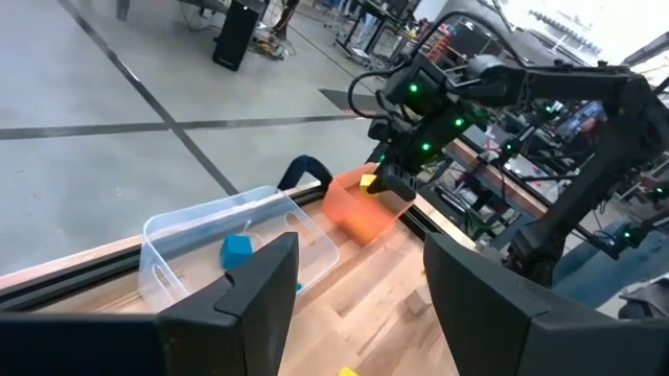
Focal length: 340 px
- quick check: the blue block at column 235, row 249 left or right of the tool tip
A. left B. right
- A
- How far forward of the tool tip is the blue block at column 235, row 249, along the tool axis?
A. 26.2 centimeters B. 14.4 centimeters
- A
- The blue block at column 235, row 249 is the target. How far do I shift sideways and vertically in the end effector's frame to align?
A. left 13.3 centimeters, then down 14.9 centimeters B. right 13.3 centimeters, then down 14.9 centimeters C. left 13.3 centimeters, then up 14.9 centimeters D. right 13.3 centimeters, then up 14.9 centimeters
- A
